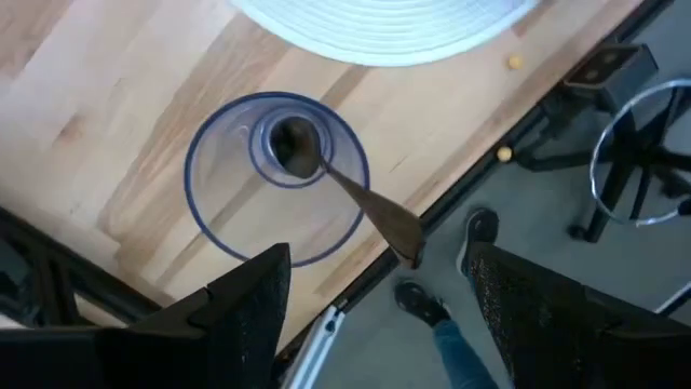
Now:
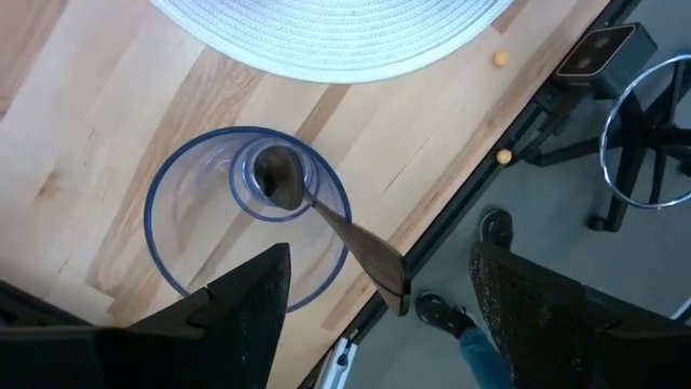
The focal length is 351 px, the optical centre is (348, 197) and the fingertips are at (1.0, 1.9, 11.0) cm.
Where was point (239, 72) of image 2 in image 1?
[266, 42]
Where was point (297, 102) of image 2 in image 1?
[319, 77]
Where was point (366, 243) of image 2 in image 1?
[385, 208]
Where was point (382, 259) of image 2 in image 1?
[401, 224]
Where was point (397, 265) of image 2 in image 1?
[416, 229]
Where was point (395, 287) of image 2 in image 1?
[408, 249]
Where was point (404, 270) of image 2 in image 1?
[422, 231]
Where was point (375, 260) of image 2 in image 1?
[392, 225]
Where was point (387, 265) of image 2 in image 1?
[404, 229]
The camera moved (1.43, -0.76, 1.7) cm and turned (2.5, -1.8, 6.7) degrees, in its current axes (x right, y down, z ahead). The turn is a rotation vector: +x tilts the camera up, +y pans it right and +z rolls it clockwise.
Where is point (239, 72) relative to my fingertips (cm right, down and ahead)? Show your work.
Match in image 1: (266, 42)
Lens distortion: small
Without the rotation = (266, 42) rotated by (-2.5, 1.8, -6.7) degrees = (263, 71)
Disparity in x = 263 - 239 = 24 px
Pixels from centre = 263 - 348 = -85 px
Depth = (focal length · move right - pixels from centre · move ahead) / disparity = (351 · 1.43 - (-85) · 1.7) / 24 = (501.93 - (-144.5)) / 24 = 646.43 / 24 = 26.9 cm
Right of the camera = (x - centre x) · depth / focal length = (239 - 348) · 26.9 / 351 = -8.4 cm
Down from the camera = (y - centre y) · depth / focal length = (72 - 197) · 26.9 / 351 = -9.6 cm
Offset = (right, down, depth) - fingertips = (-8.4, -9.6, 26.9) - (1.0, 1.9, 11.0) = (-9.4, -11.5, 15.9) cm
Between the fingers? no
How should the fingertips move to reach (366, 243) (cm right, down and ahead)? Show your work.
Match in image 1: (385, 208)
Lens distortion: small
Without the rotation = (385, 208) rotated by (-2.5, 1.8, -6.7) degrees = (398, 218)
Disparity in x = 398 - 366 = 32 px
Pixels from centre = 398 - 348 = 50 px
Depth = (focal length · move right - pixels from centre · move ahead) / disparity = (351 · 1.43 - 50 · 1.7) / 32 = (501.93 - 85) / 32 = 416.93 / 32 = 13.0 cm
Right of the camera = (x - centre x) · depth / focal length = (366 - 348) · 13.0 / 351 = 0.7 cm
Down from the camera = (y - centre y) · depth / focal length = (243 - 197) · 13.0 / 351 = 1.7 cm
Offset = (right, down, depth) - fingertips = (0.7, 1.7, 13.0) - (1.0, 1.9, 11.0) = (-0.3, -0.2, 2.0) cm
Between the fingers? no
